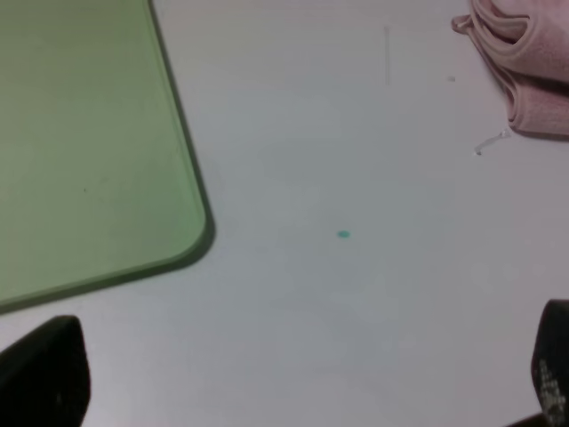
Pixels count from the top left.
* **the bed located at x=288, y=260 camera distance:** Not in frame.
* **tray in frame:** Yes.
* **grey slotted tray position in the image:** Not found.
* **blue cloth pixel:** Not in this picture.
